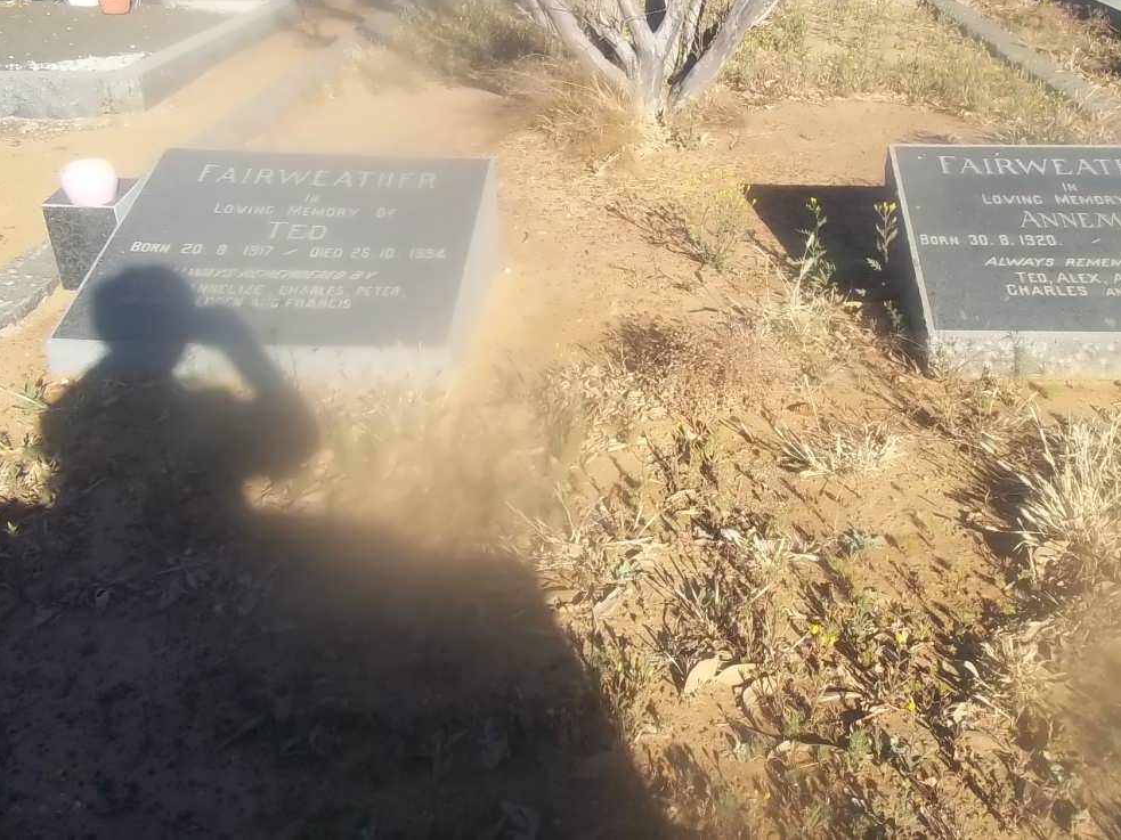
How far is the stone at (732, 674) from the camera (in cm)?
176.6
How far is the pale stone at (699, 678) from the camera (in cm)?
178.4
